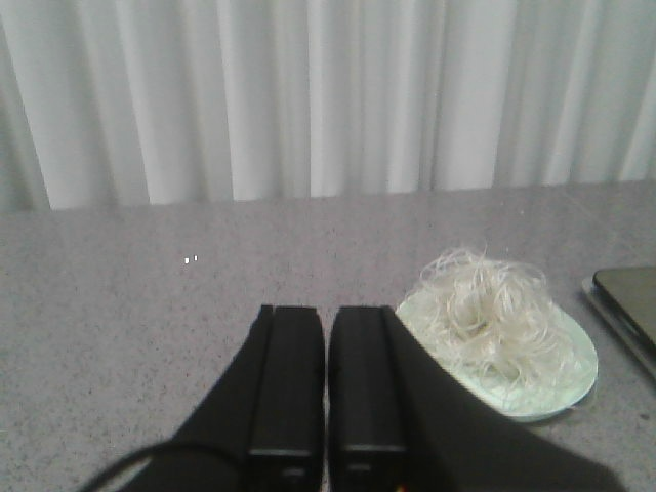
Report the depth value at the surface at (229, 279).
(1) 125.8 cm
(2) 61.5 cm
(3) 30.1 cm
(2) 61.5 cm

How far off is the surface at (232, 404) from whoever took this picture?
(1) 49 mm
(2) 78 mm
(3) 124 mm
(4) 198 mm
(2) 78 mm

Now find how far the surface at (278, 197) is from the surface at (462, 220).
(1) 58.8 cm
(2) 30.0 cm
(2) 30.0 cm

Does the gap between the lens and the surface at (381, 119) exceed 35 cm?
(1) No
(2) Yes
(2) Yes

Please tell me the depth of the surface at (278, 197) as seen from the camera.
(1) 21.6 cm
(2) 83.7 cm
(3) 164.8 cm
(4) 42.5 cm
(2) 83.7 cm

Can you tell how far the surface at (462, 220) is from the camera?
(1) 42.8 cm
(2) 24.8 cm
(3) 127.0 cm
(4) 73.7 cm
(4) 73.7 cm

